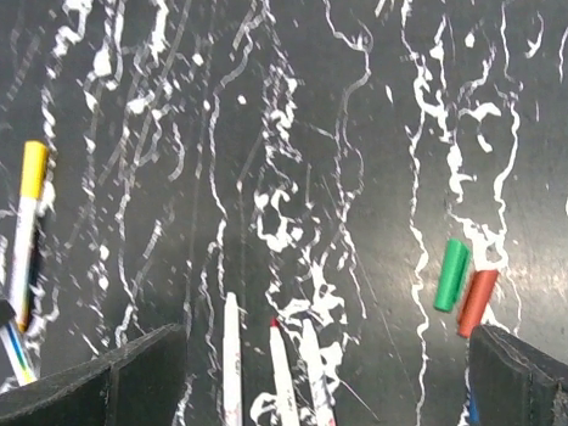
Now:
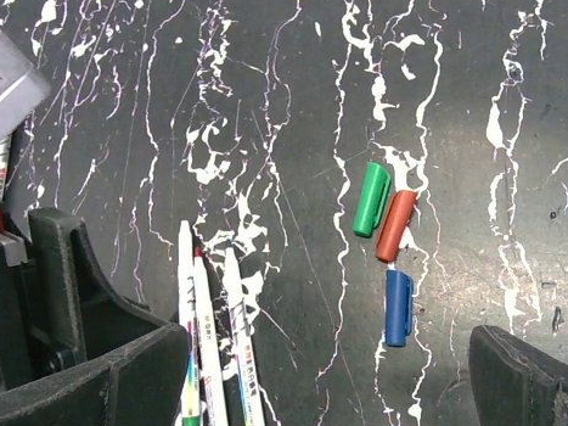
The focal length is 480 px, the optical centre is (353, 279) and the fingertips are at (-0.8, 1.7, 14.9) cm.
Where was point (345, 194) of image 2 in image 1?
[423, 267]
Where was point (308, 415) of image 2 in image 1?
out of view
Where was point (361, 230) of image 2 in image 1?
[443, 307]
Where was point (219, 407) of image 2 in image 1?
out of view
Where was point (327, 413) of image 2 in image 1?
out of view
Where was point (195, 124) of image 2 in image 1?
[263, 188]
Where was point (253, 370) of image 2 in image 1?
out of view
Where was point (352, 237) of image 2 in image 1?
[431, 311]
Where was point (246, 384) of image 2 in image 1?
out of view
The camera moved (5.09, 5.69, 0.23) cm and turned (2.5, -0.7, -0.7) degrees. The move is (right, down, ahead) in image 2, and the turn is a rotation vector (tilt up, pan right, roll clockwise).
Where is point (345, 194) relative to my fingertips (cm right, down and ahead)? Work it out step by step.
Same point in image 1: (423, 267)
Lens distortion: small
Without the rotation = (423, 267) rotated by (-2.5, 0.7, 0.7) degrees = (429, 289)
Shift in y = 289 - 194 = 95 px
Pixels from centre = 289 - 279 = 10 px
Depth = (focal length * move down - pixels from centre * move ahead) / shift = (480 * 5.69 - 10 * 0.23) / 95 = (2731.2 - 2.3) / 95 = 2728.9 / 95 = 28.7 cm
Right of the camera = (x - centre x) * depth / focal length = (345 - 353) * 28.7 / 480 = -0.5 cm
Down from the camera = (y - centre y) * depth / focal length = (194 - 279) * 28.7 / 480 = -5.1 cm
Offset = (right, down, depth) - fingertips = (-0.5, -5.1, 28.7) - (-0.8, 1.7, 14.9) = (0.3, -6.8, 13.8) cm
Between the fingers? no
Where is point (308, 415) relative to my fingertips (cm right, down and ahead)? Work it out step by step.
Same point in image 1: out of view, so can't triangulate
Depth by eye ≈ 27.6 cm
Right of the camera = (x - centre x) * depth / focal length = (308 - 353) * 27.6 / 480 = -2.6 cm
Down from the camera = (y - centre y) * depth / focal length = (415 - 279) * 27.6 / 480 = 7.8 cm
Offset = (right, down, depth) - fingertips = (-2.6, 7.8, 27.6) - (-0.8, 1.7, 14.9) = (-1.8, 6.1, 12.7) cm
Between the fingers? no
